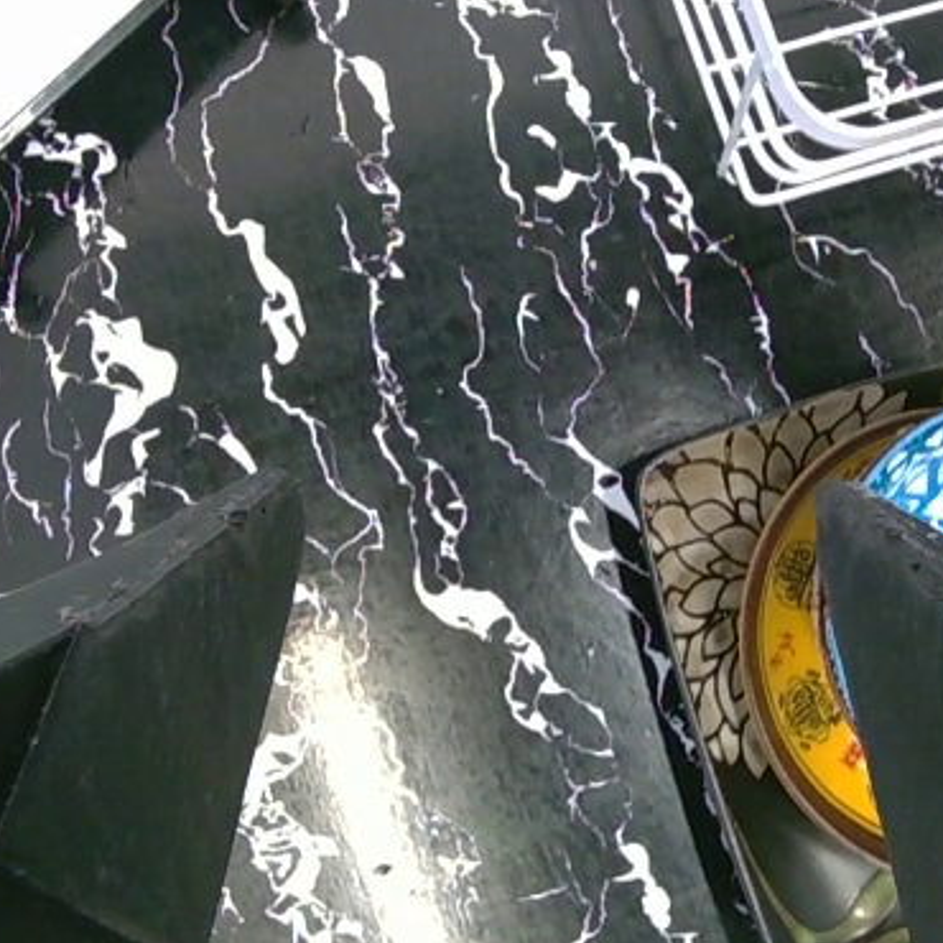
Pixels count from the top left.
> Find: distance between gripper tips and the yellow-and-dark plate at [816, 758].
A: 21.2 centimetres B: 9.7 centimetres
A
